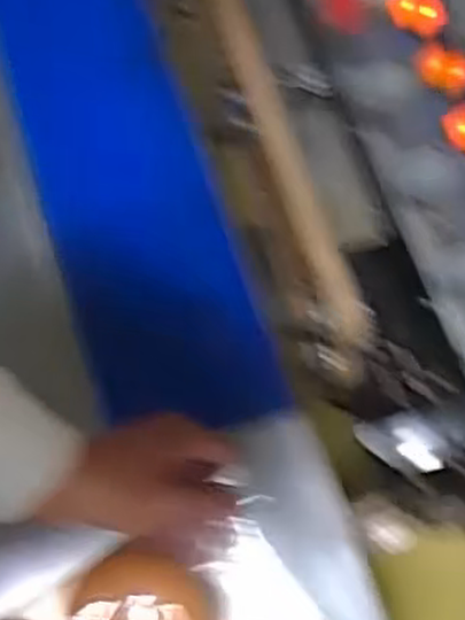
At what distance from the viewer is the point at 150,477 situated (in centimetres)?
50.9

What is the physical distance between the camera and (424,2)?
452 mm

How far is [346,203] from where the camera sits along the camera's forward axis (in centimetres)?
59.0

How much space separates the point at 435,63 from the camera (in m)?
0.448

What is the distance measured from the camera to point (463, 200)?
0.474 m

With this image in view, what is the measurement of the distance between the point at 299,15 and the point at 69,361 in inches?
11.62

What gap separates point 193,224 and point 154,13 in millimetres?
189

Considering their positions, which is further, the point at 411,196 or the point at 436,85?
the point at 411,196

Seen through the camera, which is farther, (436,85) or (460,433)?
(460,433)

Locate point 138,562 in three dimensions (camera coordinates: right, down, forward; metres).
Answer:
(-0.059, 0.155, 0.545)

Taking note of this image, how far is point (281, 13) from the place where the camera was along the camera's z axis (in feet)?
1.961

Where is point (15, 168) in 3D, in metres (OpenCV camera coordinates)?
(-0.174, -0.114, 0.681)

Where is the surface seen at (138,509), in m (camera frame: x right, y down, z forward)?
(-0.054, 0.113, 0.501)

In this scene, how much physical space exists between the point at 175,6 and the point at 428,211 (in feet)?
1.066

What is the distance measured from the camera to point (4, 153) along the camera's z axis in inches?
26.76

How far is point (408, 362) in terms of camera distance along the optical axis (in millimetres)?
572

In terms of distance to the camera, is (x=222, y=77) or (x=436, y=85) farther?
(x=222, y=77)

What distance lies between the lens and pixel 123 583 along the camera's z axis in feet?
1.783

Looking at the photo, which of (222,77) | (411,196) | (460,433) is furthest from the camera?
(222,77)

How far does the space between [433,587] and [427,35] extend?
110.7cm

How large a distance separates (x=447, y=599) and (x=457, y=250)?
102.5 cm

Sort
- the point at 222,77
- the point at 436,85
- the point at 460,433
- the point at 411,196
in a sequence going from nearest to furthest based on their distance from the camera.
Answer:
the point at 436,85, the point at 411,196, the point at 460,433, the point at 222,77

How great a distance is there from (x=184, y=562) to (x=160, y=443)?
0.077m
